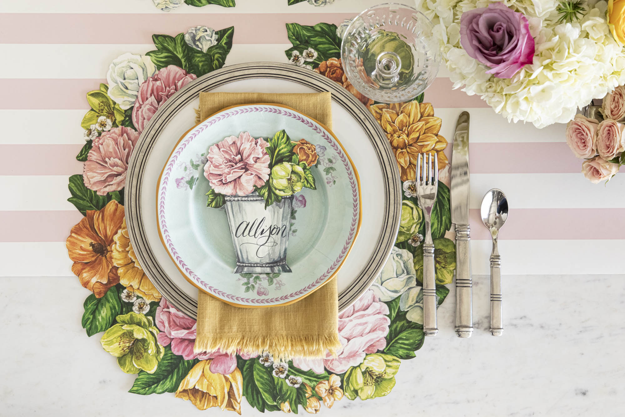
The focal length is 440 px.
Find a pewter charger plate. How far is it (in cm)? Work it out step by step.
Location: (344, 128)
Opposite edges: (128, 175), (397, 175)
Size in the image = 397 - 128 = 269 px
True size ~ 28.1 cm
Depth = focal length * true size / size in the image = 440 * 28.1 / 269 = 46.0 cm
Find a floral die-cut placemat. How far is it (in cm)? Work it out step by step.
Location: (170, 328)
Opposite edges: (82, 125), (404, 360)
Size in the image = sqrt((404 - 82)**2 + (360 - 125)**2) = 399 px
True size ~ 43.7 cm
Depth = focal length * true size / size in the image = 440 * 43.7 / 399 = 48.2 cm
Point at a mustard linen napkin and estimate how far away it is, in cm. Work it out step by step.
Location: (270, 321)
Opposite edges: (270, 94), (276, 358)
Size in the image = sqrt((276 - 270)**2 + (358 - 94)**2) = 264 px
True size ~ 27.2 cm
Depth = focal length * true size / size in the image = 440 * 27.2 / 264 = 45.3 cm
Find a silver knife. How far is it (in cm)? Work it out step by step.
Location: (461, 228)
Opposite edges: (461, 113), (463, 337)
Size in the image = sqrt((463 - 461)**2 + (337 - 113)**2) = 224 px
True size ~ 24.0 cm
Depth = focal length * true size / size in the image = 440 * 24.0 / 224 = 47.1 cm
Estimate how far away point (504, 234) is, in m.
0.496
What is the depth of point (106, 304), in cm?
49.0
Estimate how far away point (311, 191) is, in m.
0.470
